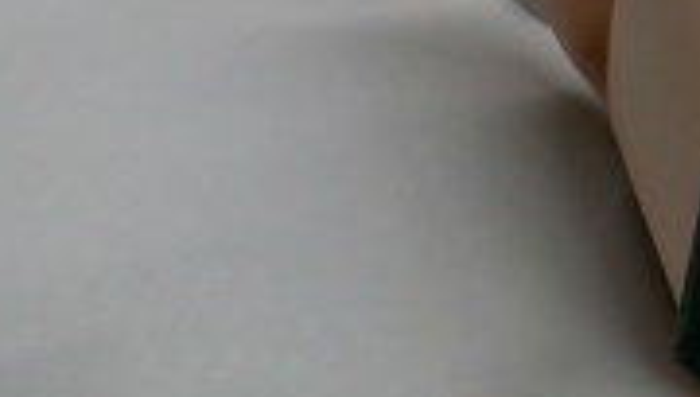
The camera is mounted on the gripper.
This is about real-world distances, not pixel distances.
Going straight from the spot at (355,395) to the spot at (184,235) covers 2.1in.
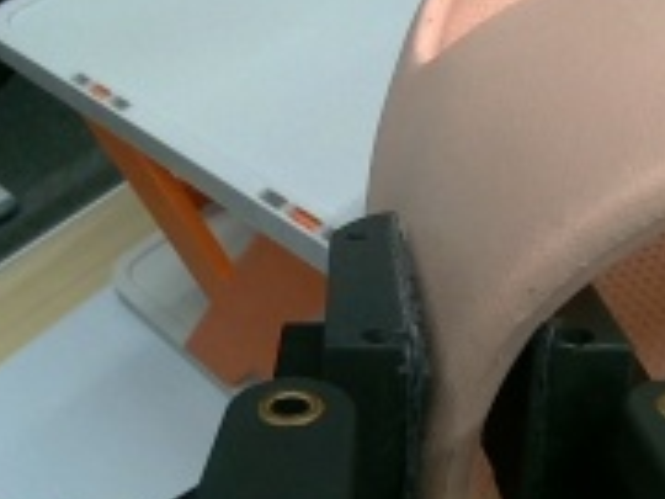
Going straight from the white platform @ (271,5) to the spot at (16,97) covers 69.6in.
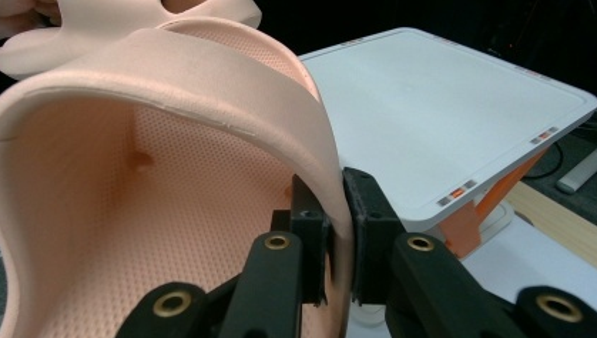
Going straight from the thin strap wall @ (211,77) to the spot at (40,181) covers 2.4in.
